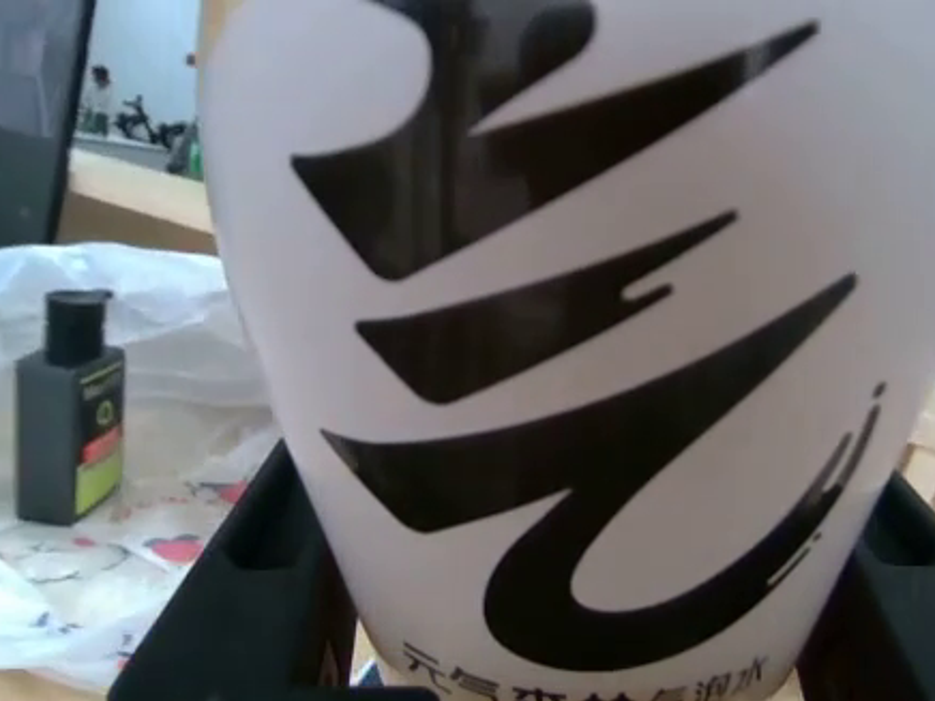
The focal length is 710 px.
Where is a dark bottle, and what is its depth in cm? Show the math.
Location: (71, 376)
Endpoints: (69, 292), (69, 524)
Size in the image = 524 - 292 = 232 px
True size ≈ 14.3 cm
Depth = focal length × true size / size in the image = 710 × 14.3 / 232 = 43.8 cm
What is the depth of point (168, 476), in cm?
51.7
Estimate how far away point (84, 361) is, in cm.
42.9
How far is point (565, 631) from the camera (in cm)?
7.1
